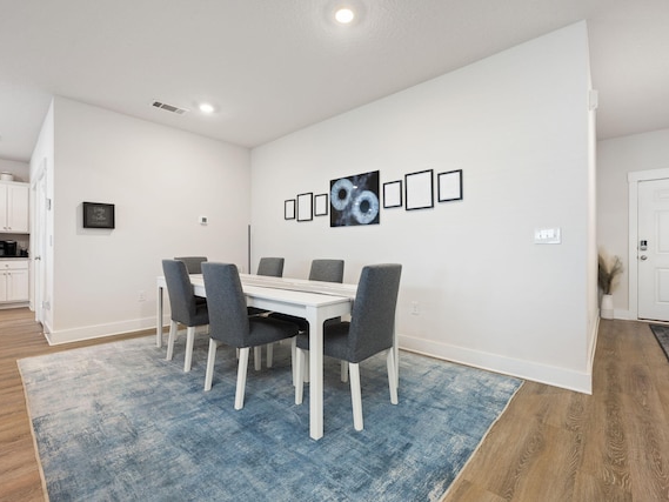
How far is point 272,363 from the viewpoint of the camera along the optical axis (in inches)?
111

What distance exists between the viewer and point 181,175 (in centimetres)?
440

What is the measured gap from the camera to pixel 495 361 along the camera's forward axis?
270cm

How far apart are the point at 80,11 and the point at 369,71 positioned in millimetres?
2186

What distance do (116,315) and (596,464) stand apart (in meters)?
4.44

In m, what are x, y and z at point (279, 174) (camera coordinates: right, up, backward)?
(-0.81, 1.11, -4.75)

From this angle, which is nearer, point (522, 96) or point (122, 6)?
point (122, 6)

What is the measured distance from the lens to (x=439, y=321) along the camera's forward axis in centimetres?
304

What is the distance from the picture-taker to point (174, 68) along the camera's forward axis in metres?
2.93

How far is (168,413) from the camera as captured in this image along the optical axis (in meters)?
2.00

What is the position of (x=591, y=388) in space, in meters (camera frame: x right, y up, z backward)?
(1.84, -0.99, -2.36)

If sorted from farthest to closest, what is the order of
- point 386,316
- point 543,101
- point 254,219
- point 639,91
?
point 254,219 → point 639,91 → point 543,101 → point 386,316

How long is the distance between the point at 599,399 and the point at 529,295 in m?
0.78

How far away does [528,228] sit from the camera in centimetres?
255

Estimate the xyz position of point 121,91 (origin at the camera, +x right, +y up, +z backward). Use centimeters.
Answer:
(-218, 164, -333)

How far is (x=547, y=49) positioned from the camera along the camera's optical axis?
247 cm

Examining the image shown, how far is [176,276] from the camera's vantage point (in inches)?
104

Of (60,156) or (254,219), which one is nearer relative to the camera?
(60,156)

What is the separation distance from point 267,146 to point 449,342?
3746 millimetres

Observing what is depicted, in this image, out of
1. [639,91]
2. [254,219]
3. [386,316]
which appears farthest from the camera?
[254,219]

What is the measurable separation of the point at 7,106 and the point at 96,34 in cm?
218

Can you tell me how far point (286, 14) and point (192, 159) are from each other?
2814mm

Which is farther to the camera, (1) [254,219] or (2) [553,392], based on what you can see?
(1) [254,219]
